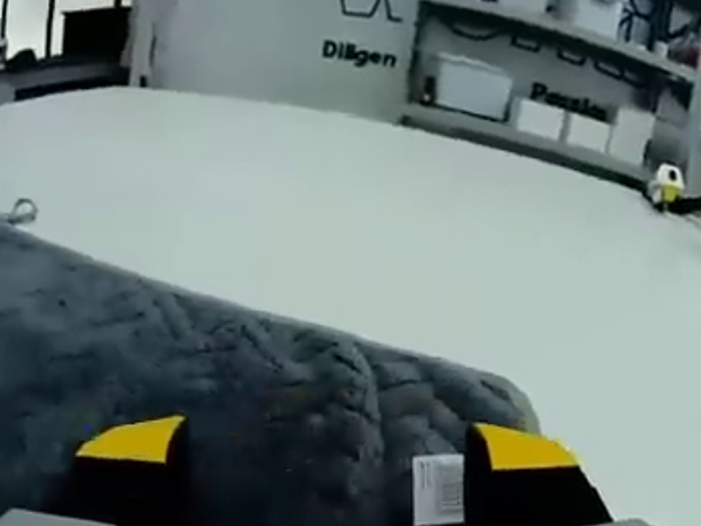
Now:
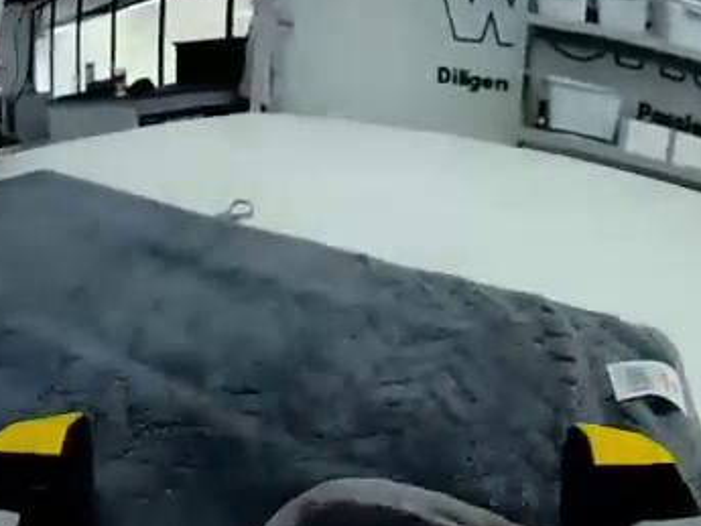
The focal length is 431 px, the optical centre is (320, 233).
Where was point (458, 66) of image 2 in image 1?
[345, 40]
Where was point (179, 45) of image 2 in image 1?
[68, 15]
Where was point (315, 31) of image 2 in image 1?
[202, 2]
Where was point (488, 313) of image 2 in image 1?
[251, 363]
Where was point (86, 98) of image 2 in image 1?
out of view
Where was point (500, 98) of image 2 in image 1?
[387, 73]
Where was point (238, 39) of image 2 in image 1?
[125, 9]
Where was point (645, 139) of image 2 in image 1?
[537, 119]
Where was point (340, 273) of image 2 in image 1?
[83, 298]
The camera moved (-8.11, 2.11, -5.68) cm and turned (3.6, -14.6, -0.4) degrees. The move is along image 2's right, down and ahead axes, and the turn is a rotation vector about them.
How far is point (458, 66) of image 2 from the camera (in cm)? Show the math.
Same point in image 1: (345, 40)
Lens distortion: too large to triangulate
Depth ≈ 244.8 cm
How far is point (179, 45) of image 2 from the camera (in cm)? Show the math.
Same point in image 1: (68, 15)
Lens distortion: too large to triangulate
Depth ≈ 403.5 cm
